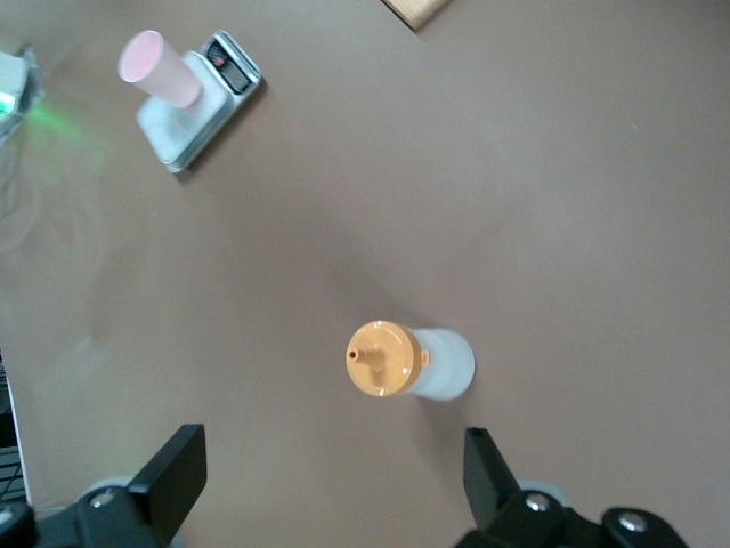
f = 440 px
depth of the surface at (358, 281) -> about 51.1 cm
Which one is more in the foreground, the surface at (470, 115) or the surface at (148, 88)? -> the surface at (470, 115)
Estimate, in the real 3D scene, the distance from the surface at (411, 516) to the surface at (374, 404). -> about 11.3 cm
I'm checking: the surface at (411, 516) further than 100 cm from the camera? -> no
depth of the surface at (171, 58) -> about 59.1 cm
